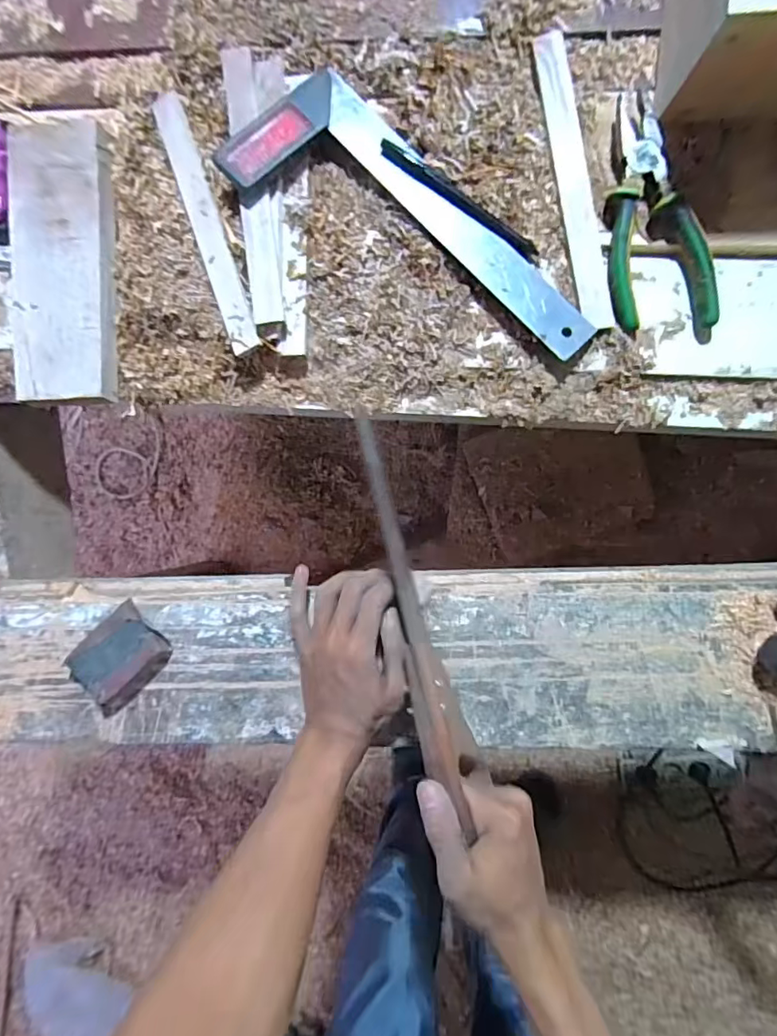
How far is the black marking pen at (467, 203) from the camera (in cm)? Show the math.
Edges: (381, 142), (537, 255)
Real span parallel to the image plane ≈ 15.3 cm
Span in the image = √((537 − 381)² + (255 − 142)²) = 193 px
Focal length ≈ 520 px
Distance = focal length × real span / span in the image = 520 × 15.3 / 193 = 41.2 cm
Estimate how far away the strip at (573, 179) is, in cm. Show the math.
Edges: (547, 33), (600, 328)
Real span parallel to the image plane ≈ 23.4 cm
Span in the image = √((600 − 547)² + (328 − 33)²) = 300 px
Distance = focal length × real span / span in the image = 520 × 23.4 / 300 = 40.6 cm
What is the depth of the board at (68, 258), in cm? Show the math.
Edges: (59, 118), (62, 402)
Real span parallel to the image plane ≈ 23.9 cm
Span in the image = √((62 − 59)² + (402 − 118)²) = 284 px
Distance = focal length × real span / span in the image = 520 × 23.9 / 284 = 43.8 cm
